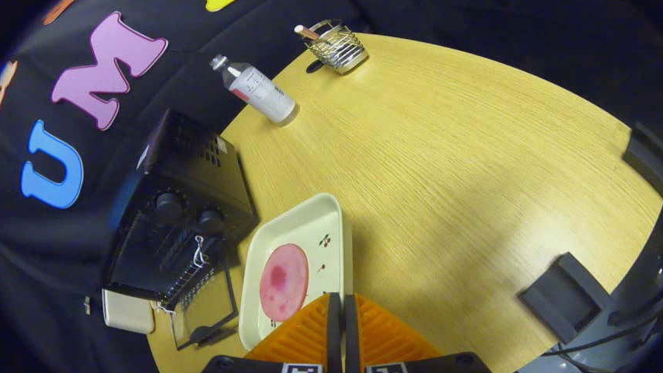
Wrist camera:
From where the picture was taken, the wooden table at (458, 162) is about twenty-four centimetres away.
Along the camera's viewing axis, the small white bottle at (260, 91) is forty centimetres out.
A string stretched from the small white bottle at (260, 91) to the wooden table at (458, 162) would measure thirty-four centimetres.
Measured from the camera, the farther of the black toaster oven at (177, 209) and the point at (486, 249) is the black toaster oven at (177, 209).
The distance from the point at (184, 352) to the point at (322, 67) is seventy-five centimetres.
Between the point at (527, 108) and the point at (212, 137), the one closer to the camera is the point at (527, 108).
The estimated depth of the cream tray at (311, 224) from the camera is twenty-two centimetres.
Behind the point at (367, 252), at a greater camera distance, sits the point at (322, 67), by twenty-four centimetres.
